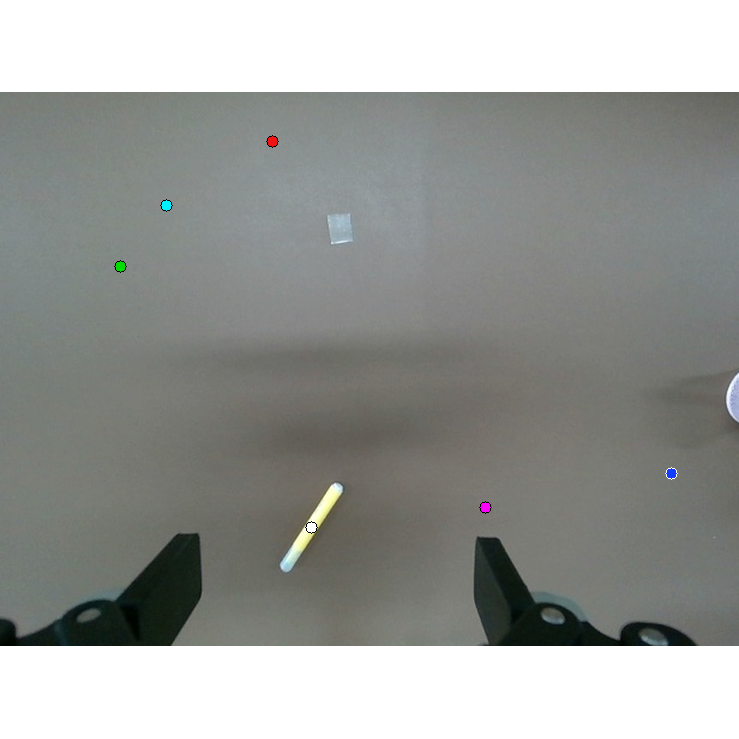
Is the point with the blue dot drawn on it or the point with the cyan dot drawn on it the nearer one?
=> point with the cyan dot drawn on it
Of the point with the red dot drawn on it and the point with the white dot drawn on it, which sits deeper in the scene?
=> point with the white dot drawn on it
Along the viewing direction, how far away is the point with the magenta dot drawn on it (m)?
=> 0.582
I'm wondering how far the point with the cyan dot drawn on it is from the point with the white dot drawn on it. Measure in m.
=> 0.402
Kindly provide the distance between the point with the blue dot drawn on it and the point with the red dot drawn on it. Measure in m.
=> 0.616
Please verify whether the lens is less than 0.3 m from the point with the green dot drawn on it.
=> No
